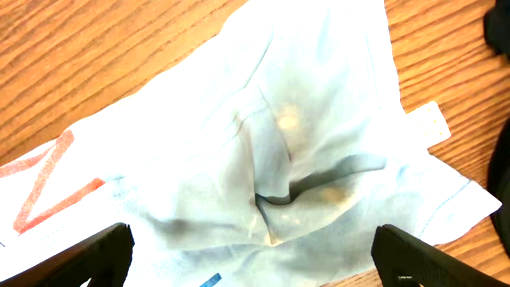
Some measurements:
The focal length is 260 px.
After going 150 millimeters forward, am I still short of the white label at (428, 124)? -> No
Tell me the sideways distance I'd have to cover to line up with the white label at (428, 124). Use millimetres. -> 116 right
